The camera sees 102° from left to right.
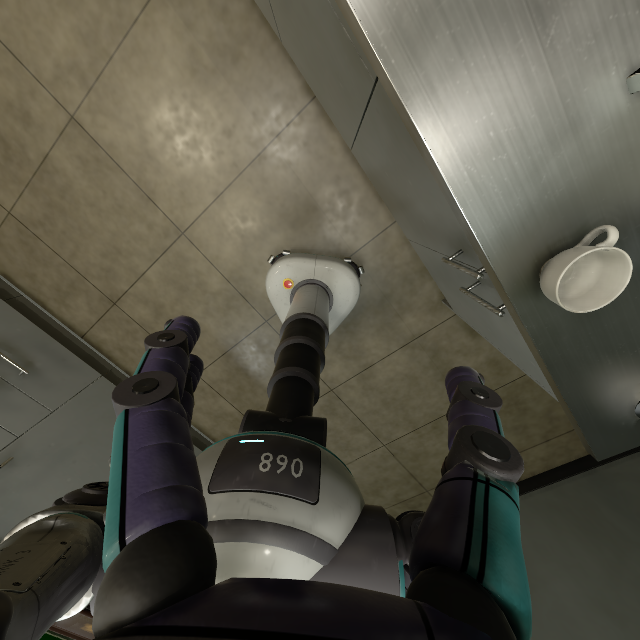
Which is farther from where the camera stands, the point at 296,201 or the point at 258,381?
the point at 258,381

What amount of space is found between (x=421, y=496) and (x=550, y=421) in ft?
3.467

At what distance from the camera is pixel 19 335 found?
1255 millimetres

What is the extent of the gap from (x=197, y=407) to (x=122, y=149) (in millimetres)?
1457

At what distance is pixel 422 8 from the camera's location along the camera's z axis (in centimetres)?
28.1

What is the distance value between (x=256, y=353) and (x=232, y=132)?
3.567 ft

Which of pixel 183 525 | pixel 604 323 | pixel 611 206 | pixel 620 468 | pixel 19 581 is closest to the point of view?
pixel 183 525

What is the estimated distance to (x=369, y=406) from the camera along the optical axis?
1.664 metres

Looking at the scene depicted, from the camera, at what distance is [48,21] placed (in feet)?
3.196

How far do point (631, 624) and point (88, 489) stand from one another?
2.354 meters

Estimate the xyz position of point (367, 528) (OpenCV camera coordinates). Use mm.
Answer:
(49, 217, 269)

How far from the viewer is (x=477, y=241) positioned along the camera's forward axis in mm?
377

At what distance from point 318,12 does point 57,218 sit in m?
1.511

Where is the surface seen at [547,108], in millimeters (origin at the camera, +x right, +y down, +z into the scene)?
(275, -256, 312)

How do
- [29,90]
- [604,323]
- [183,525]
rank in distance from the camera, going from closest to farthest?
[183,525], [604,323], [29,90]

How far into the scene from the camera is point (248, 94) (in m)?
1.041

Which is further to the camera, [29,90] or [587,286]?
[29,90]

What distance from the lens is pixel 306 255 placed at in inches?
42.87

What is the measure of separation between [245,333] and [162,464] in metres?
1.499

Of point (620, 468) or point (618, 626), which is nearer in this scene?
point (618, 626)

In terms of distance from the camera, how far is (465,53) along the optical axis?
29.5cm

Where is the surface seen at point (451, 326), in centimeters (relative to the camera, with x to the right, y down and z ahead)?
(72.3, 3.6, 141.8)

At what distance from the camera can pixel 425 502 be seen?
203.1 centimetres
